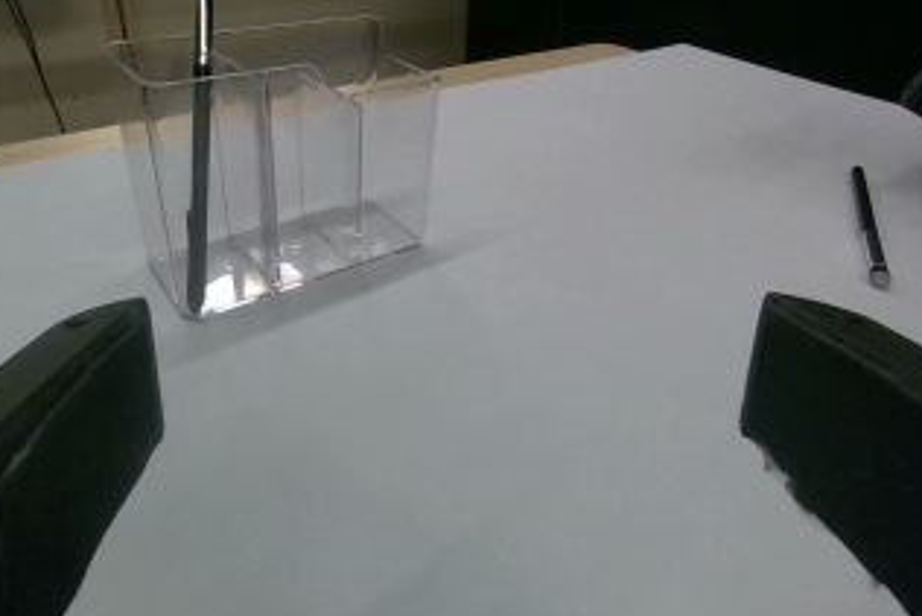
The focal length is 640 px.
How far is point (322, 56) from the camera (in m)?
0.30
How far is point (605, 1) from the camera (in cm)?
139.3
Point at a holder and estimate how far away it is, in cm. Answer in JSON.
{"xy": [316, 106], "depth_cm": 24.7}
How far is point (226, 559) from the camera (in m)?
0.18
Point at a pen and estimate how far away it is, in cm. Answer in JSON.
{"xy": [879, 272], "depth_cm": 31.2}
